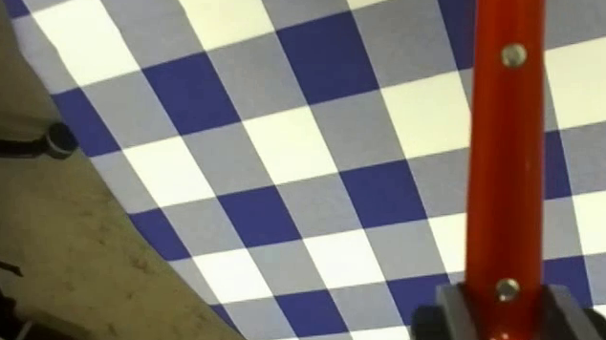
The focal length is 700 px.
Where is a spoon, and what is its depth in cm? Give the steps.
Position in the image: (508, 132)
Endpoints: (471, 130), (544, 132)
Apparent size = √((544 - 471)² + (132 - 130)²) = 73 px
Physical size ≈ 1.5 cm
Depth = focal length · physical size / apparent size = 700 · 1.5 / 73 = 14.4 cm
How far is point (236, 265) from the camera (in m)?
0.470
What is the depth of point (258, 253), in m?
0.458
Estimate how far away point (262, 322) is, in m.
0.505
